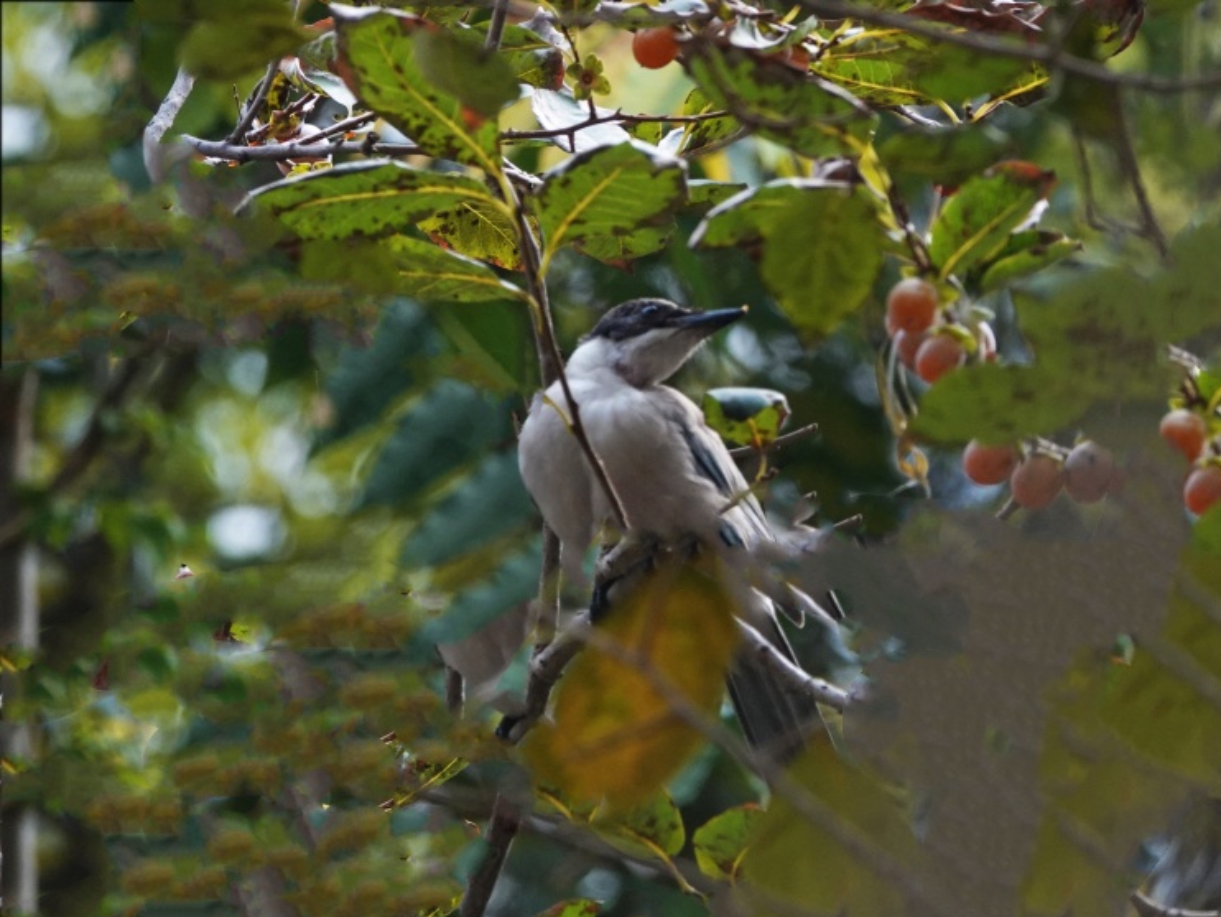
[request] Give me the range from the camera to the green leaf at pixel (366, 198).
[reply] 70.5 cm.
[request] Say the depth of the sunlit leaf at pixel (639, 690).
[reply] 72.5 cm.
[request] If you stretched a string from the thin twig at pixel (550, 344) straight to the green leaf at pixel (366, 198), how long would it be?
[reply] 7.6 cm.
